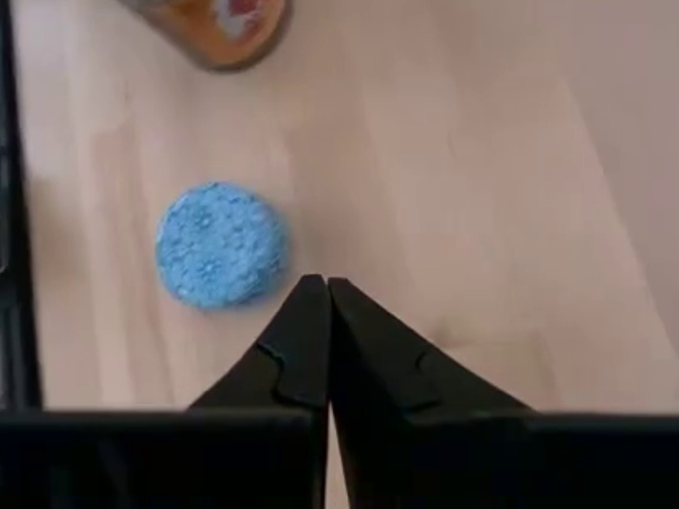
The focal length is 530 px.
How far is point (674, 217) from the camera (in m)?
0.220
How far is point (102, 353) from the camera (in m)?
0.313
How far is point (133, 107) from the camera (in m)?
0.338
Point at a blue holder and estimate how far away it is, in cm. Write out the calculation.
Location: (225, 248)
Endpoints: (156, 247), (289, 247)
Span in the image = 289 − 156 = 133 px
True span ≈ 6.6 cm
Distance from the camera = focal length × true span ÷ span in the image = 530 × 6.6 ÷ 133 = 26.3 cm
